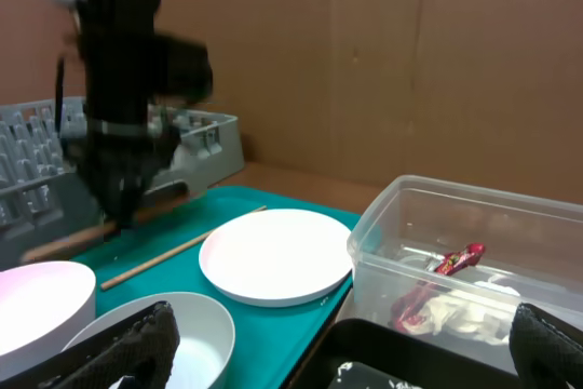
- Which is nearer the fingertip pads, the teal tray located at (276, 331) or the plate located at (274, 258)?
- The teal tray
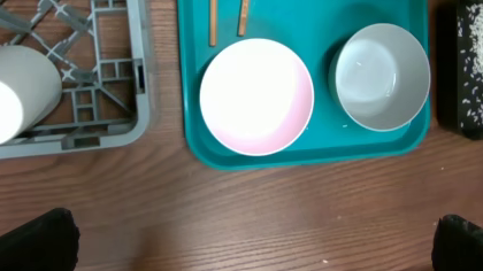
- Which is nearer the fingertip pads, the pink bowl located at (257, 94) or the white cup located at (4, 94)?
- The white cup
